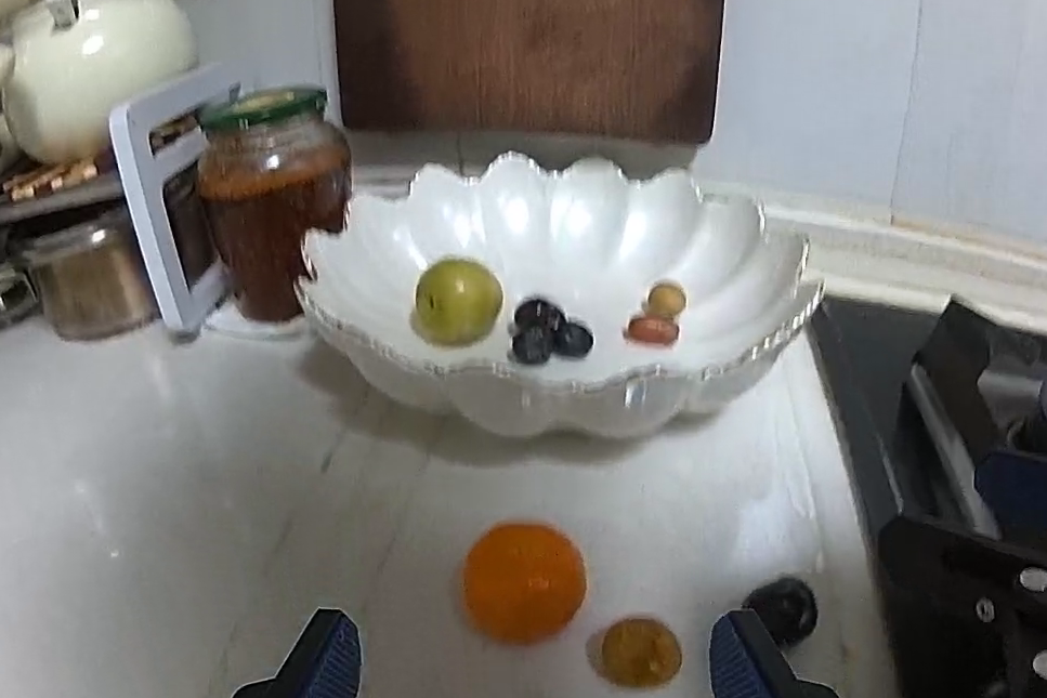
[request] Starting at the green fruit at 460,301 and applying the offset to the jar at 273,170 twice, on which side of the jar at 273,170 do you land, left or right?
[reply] left
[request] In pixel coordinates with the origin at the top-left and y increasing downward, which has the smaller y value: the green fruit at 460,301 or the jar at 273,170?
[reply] the jar
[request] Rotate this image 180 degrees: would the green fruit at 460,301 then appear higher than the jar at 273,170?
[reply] yes
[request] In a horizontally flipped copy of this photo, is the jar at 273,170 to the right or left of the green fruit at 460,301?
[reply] right
